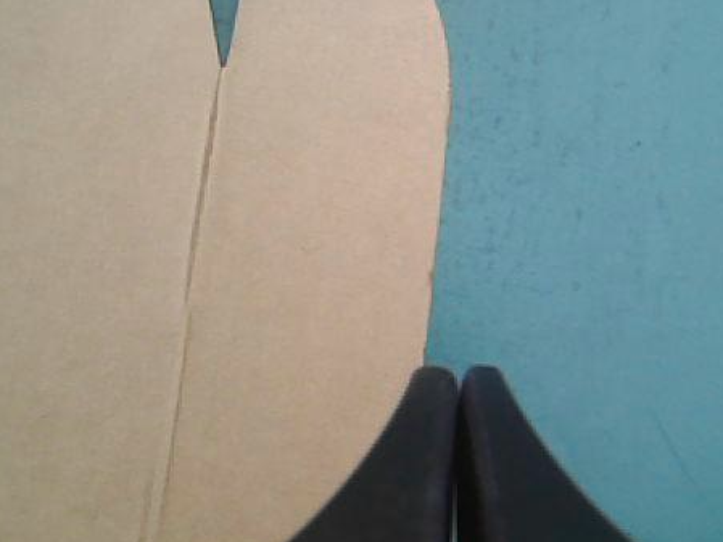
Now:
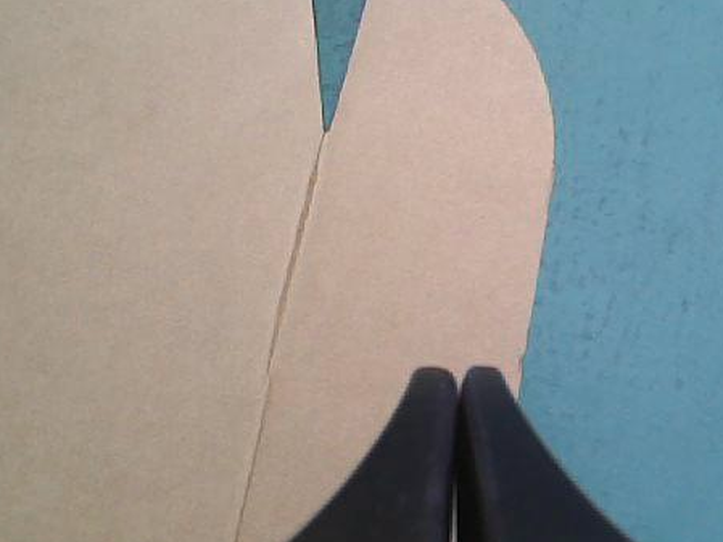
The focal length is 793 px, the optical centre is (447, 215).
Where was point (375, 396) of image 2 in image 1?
[293, 319]
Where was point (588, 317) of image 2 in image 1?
[490, 231]
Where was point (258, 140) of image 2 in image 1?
[155, 80]
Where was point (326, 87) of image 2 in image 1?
[219, 22]
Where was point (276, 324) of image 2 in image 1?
[190, 259]
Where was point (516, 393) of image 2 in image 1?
[426, 306]
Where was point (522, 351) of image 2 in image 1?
[431, 267]
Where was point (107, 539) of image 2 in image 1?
[42, 473]
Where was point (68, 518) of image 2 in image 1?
[2, 457]
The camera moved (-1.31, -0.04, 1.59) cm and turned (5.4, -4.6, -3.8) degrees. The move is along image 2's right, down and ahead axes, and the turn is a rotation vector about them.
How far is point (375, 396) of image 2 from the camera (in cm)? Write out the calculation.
In image 1: (293, 319)
Lens distortion: small
Without the rotation = (293, 319) rotated by (-5.4, 4.6, 3.8) degrees = (347, 386)
Shift in x = 347 − 375 = -28 px
Pixels from centre = 347 − 447 = -100 px
Depth = (focal length × move right − pixels from centre × move ahead) ÷ shift = (793 × (-1.31) − (-100) × 1.59) ÷ (-28) = (-1038.83 − (-159)) ÷ (-28) = -879.83 ÷ (-28) = 31.4 cm
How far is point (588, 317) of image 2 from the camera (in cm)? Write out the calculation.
In image 1: (490, 231)
Lens distortion: small
Without the rotation = (490, 231) rotated by (-5.4, 4.6, 3.8) degrees = (551, 312)
Shift in x = 551 − 588 = -37 px
Pixels from centre = 551 − 447 = 104 px
Depth = (focal length × move right − pixels from centre × move ahead) ÷ shift = (793 × (-1.31) − 104 × 1.59) ÷ (-37) = (-1038.83 − 165.36) ÷ (-37) = -1204.19 ÷ (-37) = 32.5 cm
